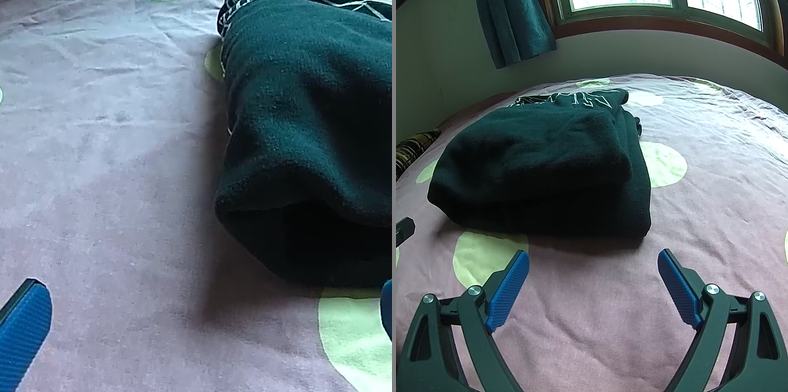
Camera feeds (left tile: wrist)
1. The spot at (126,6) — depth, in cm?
49 cm.
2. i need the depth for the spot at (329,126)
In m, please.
0.20 m.
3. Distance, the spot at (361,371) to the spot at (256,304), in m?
0.07 m.
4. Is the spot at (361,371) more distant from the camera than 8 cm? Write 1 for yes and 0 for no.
1
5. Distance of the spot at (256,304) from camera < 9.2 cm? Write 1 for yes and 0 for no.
0
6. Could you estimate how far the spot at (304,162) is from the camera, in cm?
18 cm.
